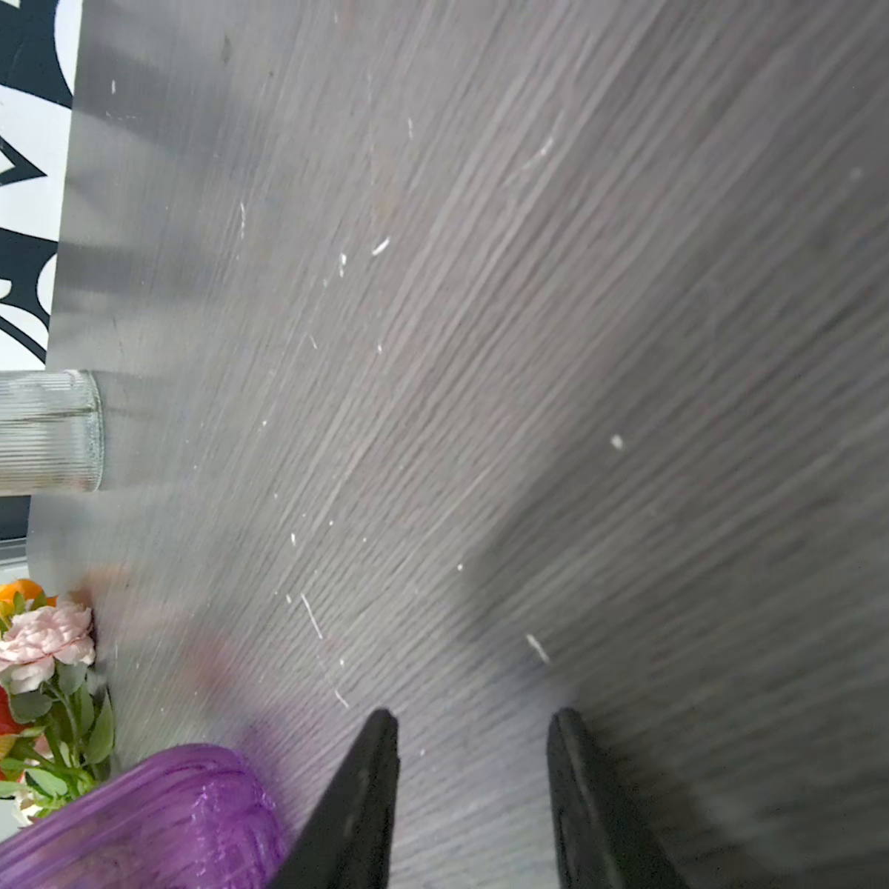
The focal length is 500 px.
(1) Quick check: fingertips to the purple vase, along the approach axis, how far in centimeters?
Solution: 3.9 centimetres
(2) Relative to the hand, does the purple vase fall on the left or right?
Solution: left
